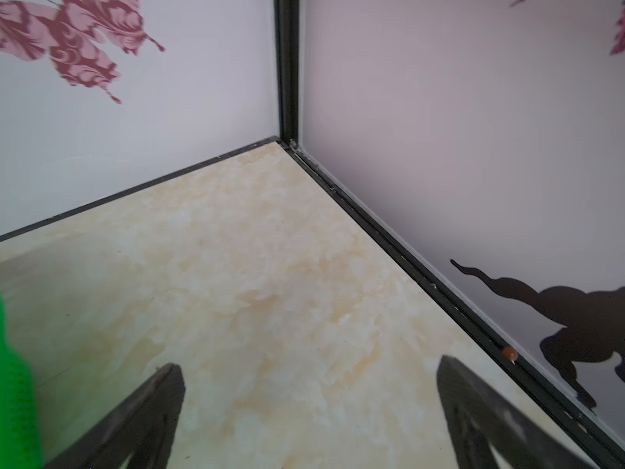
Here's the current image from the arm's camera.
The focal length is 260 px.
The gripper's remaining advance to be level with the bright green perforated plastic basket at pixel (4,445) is 31 millimeters.
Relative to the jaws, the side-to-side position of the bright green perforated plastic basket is 204 millimeters left.
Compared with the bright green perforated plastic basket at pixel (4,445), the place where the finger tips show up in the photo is higher.
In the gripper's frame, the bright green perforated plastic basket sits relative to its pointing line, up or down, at 112 millimeters down.
